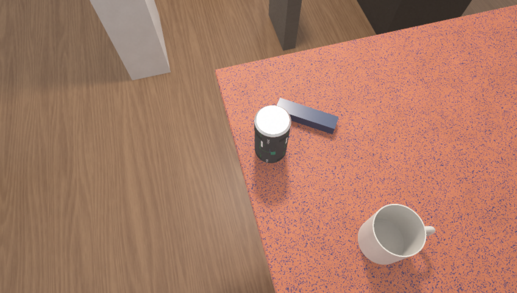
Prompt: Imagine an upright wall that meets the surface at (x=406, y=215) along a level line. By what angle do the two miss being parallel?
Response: 0 degrees.

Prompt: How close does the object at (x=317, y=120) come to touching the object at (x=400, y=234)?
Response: 19.1 cm.

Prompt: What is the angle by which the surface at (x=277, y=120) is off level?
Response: 0 degrees.

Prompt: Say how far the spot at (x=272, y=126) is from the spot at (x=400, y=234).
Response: 31.2 cm.

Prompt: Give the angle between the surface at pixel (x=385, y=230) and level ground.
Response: 0 degrees.

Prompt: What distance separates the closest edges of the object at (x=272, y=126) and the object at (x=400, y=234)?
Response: 19.9 cm.

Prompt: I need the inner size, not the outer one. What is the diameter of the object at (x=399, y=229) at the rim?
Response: 8.1 cm.

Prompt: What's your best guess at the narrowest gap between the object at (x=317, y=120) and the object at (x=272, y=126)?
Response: 5.0 cm.

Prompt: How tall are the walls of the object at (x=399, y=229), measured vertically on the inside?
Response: 8.7 cm.

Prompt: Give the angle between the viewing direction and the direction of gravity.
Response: 26 degrees.

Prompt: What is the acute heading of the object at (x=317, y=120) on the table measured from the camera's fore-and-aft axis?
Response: 69 degrees.

